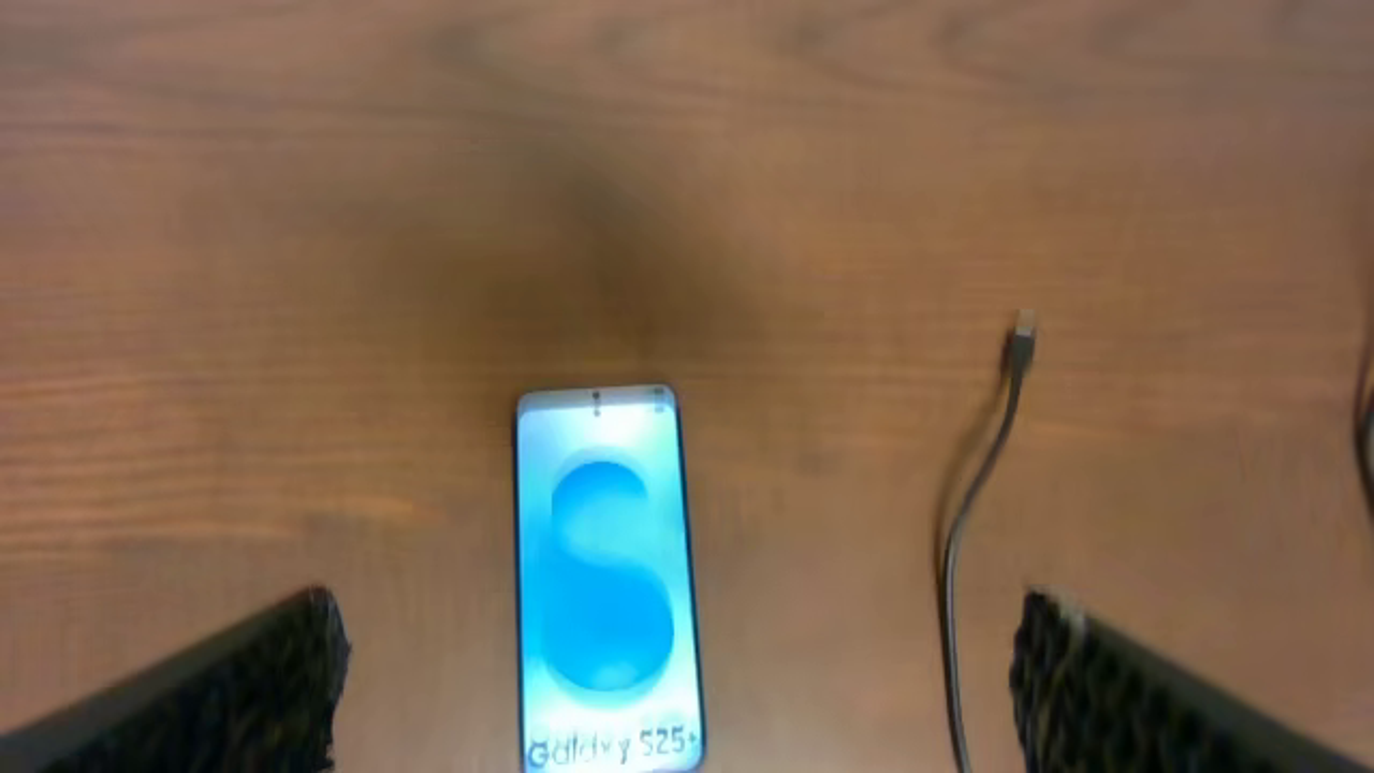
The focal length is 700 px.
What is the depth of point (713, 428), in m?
0.33
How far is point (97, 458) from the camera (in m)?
0.30
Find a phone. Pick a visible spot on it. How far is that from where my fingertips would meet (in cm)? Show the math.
Where the fingertips would meet: pixel (685, 634), depth ≈ 9.5 cm
Phone: pixel (612, 716), depth ≈ 28.2 cm
Forward = object depth − fingertip depth = 28.2 − 9.5 = 18.7 cm
Right of the fingertips ≈ -3.1 cm
Down from the fingertips ≈ 10.0 cm
Straight-line distance = √(forward² + right² + down²) = √(18.7² + (-3.1)² + 10.0²) = 21.4 cm
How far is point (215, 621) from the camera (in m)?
0.29
